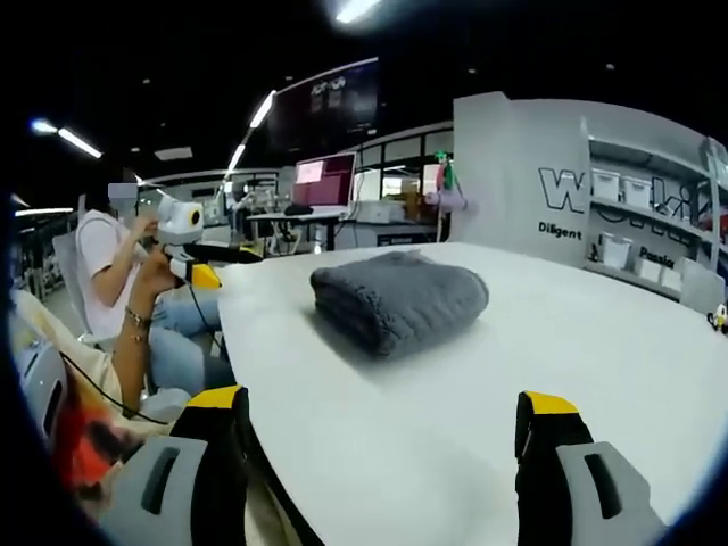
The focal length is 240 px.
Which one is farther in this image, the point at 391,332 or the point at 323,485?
the point at 391,332

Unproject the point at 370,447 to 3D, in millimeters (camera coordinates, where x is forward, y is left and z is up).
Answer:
(129, 6, -105)

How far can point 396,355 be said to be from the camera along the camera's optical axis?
0.773 feet

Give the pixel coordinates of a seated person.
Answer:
[108, 256]

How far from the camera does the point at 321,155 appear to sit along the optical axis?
0.930m

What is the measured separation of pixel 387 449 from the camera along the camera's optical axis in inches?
5.03

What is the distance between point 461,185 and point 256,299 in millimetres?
2864

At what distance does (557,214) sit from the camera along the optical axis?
6.551 feet

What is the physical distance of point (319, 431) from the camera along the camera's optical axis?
138 mm

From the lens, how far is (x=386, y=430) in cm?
14.4

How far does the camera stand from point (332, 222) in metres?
0.980

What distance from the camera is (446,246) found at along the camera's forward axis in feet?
3.517

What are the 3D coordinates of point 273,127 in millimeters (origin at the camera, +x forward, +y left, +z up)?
(873, 491, 730)

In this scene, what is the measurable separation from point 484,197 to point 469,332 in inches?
106.80

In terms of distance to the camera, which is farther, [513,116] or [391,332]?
[513,116]

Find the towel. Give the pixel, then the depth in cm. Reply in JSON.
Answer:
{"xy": [398, 298], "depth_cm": 22.4}

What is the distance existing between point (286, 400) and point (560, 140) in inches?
121.76

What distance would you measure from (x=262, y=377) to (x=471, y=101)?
339.8 centimetres
